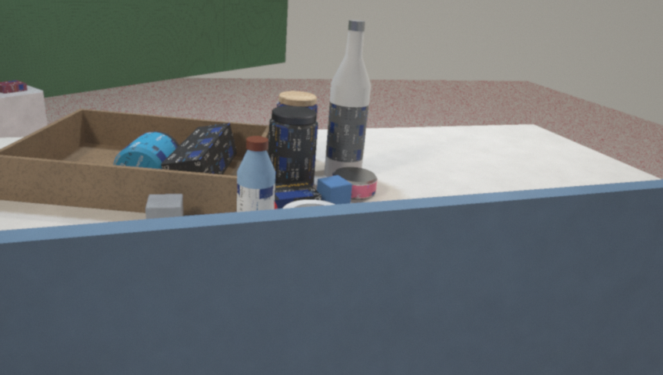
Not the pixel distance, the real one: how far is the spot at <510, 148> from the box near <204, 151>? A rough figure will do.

798 millimeters

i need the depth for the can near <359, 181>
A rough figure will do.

944 millimeters

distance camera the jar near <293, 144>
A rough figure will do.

918 millimeters

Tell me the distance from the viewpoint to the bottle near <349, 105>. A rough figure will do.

975 millimeters

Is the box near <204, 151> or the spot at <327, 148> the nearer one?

the box near <204, 151>

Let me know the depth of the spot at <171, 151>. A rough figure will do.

916 millimeters

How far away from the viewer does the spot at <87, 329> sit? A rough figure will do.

403 millimeters

